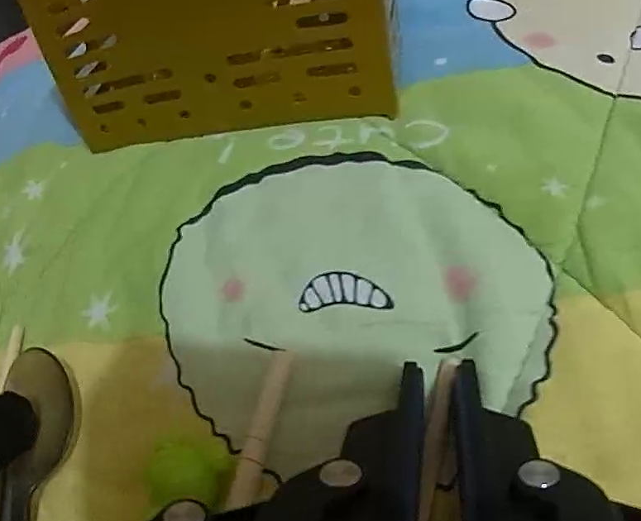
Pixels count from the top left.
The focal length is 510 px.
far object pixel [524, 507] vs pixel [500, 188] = pixel [500, 188]
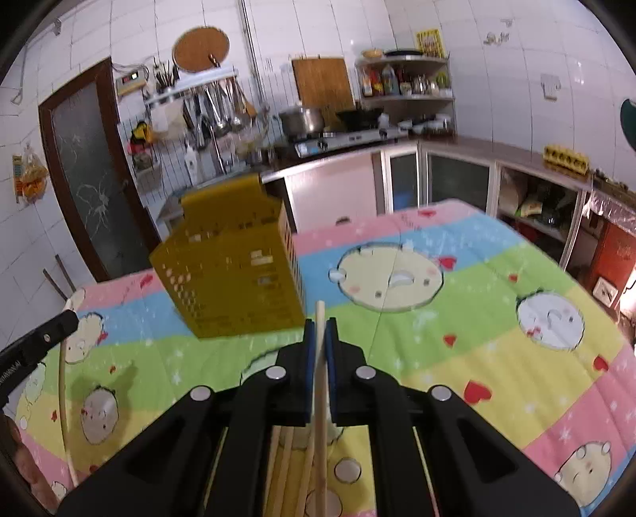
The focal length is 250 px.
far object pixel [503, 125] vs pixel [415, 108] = pixel [415, 108]
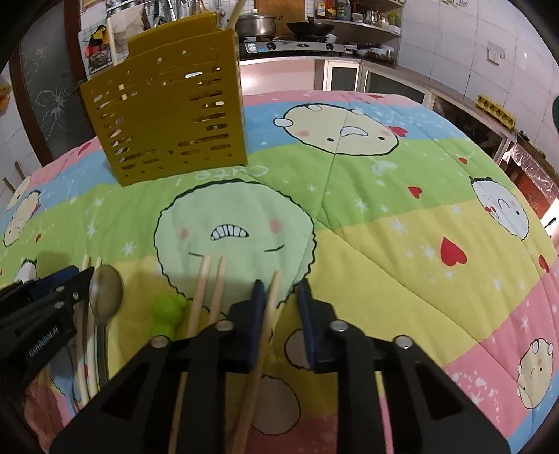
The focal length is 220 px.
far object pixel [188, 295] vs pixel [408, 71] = pixel [408, 71]
